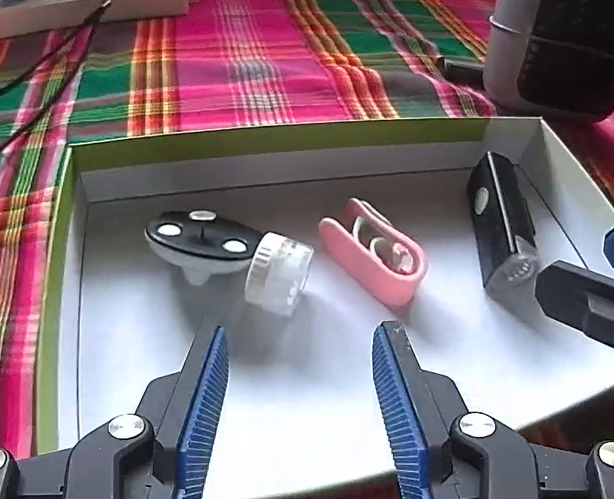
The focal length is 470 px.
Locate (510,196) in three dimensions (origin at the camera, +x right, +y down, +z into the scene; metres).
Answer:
(0.092, -0.023, 0.200)

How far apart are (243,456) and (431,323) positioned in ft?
0.30

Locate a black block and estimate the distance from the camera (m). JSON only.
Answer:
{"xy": [503, 223], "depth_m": 0.190}

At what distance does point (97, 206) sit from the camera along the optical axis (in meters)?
0.20

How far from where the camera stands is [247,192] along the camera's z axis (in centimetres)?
21.8

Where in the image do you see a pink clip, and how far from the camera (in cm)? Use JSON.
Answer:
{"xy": [377, 250], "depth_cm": 19.4}

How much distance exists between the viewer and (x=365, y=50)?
1.083 feet

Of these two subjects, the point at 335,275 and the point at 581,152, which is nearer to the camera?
the point at 335,275

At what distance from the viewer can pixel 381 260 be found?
194 mm

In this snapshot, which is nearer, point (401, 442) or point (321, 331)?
point (401, 442)

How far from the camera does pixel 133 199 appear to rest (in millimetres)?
208

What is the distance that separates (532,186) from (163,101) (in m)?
0.22

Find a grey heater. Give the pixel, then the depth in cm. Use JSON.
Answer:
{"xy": [569, 39], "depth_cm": 24.2}

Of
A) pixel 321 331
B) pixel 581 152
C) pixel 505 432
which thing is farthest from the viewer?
pixel 581 152

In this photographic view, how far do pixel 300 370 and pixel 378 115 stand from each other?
17.1 centimetres

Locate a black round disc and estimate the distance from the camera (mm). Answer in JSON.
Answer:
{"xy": [200, 235], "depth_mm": 176}

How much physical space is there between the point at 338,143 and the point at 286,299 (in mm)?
84

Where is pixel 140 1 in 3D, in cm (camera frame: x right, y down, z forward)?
(-13.2, -19.4, 32.0)

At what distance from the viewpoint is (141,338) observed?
0.17m

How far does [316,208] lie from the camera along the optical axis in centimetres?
21.7

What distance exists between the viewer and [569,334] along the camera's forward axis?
0.19m

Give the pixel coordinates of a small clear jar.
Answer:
(278, 273)
